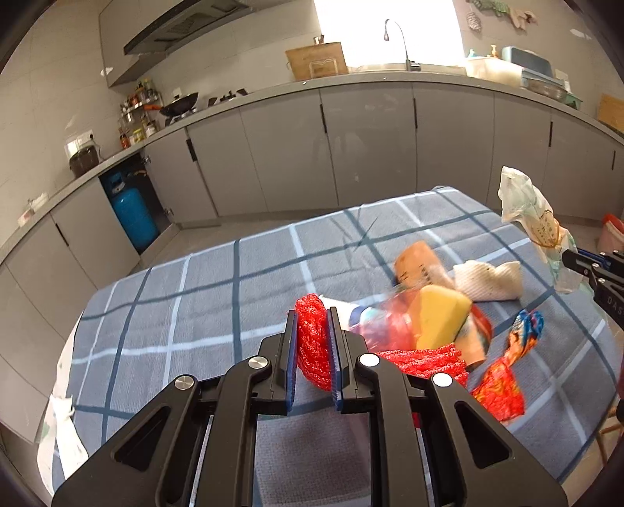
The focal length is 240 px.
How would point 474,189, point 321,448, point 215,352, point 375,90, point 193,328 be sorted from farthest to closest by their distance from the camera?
point 474,189
point 375,90
point 193,328
point 215,352
point 321,448

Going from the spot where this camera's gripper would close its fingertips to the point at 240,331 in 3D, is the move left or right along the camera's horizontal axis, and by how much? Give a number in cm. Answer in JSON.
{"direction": "left", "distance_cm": 8.4}

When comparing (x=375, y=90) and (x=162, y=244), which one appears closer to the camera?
(x=375, y=90)

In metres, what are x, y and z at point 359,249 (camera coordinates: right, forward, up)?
(0.074, 0.349, 0.011)

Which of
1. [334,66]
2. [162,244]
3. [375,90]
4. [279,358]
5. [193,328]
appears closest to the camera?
[279,358]

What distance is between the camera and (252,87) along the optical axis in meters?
1.398

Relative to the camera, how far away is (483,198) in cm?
102.7

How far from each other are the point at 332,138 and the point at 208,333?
1048mm

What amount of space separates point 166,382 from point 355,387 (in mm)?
273

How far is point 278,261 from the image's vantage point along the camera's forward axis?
36.5 cm

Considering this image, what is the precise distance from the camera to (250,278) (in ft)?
1.145

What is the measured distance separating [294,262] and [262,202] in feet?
3.651

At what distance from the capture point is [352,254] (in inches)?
13.42

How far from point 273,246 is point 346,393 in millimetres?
345

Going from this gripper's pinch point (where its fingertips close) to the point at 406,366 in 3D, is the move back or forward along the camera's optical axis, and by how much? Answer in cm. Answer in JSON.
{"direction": "back", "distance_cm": 3.1}

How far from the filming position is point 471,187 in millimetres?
1013

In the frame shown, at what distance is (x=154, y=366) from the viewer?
0.245m

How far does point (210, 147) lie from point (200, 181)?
0.252 m

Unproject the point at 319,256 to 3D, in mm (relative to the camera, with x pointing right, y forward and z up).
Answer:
(15, 353, 0)

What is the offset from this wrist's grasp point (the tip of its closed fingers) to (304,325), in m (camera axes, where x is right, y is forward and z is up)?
(-0.002, -0.011, 0.000)

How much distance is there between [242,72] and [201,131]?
0.660 m

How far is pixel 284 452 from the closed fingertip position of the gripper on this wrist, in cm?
14.3

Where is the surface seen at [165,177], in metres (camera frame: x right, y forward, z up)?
(-0.995, 1.391, 0.546)

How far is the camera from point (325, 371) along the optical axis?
10.5 cm

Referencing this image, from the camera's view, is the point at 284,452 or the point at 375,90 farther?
the point at 375,90

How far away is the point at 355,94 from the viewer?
889 millimetres
